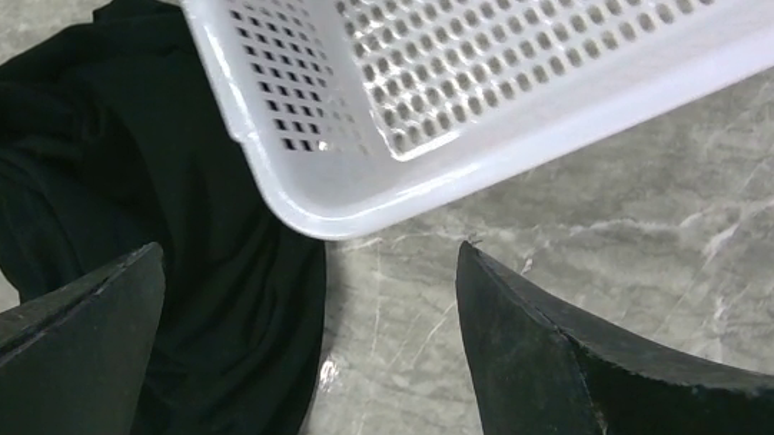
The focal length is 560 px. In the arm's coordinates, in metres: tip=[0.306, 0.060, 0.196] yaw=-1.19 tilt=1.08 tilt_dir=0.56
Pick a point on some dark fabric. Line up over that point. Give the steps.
Dark fabric: pixel (89, 149)
Going straight down, the gripper lands at: (426, 274)
Error right in the picture ≈ -0.171 m
Error up in the picture ≈ 0.067 m
Picture right, in the arm's axes = (cos(yaw), sin(yaw)) = (cos(-1.19), sin(-1.19)) = (0.372, -0.928)
Picture up, in the arm's axes = (-sin(yaw), cos(yaw)) = (0.928, 0.372)
Move = error right · picture right + error up · picture up = -0.171 · (0.372, -0.928) + 0.067 · (0.928, 0.372) = (-0.001, 0.184) m
Goal = tip + move = (0.306, 0.060) + (-0.001, 0.184) = (0.305, 0.244) m
Distance to move = √((-0.001)² + 0.184²) = 0.184 m
Lined up to begin with (within 0.02 m)? 0.184 ≥ 0.02, so no
